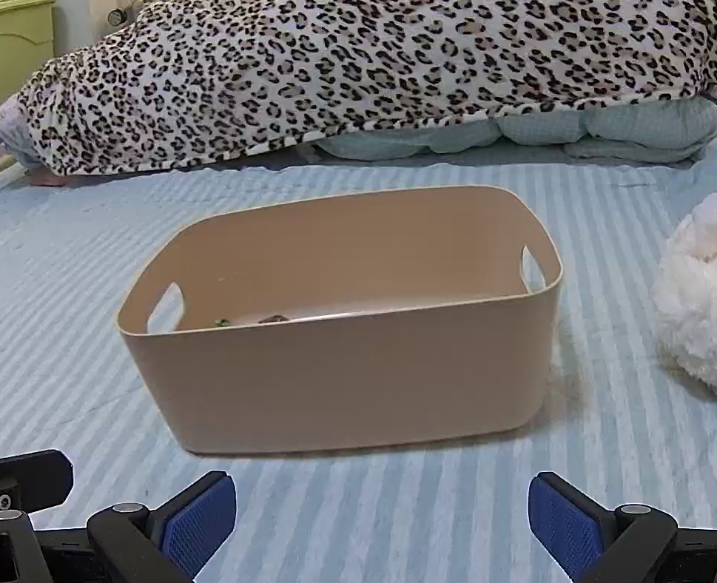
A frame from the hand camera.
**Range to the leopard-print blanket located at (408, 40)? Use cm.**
Around 76.6 cm

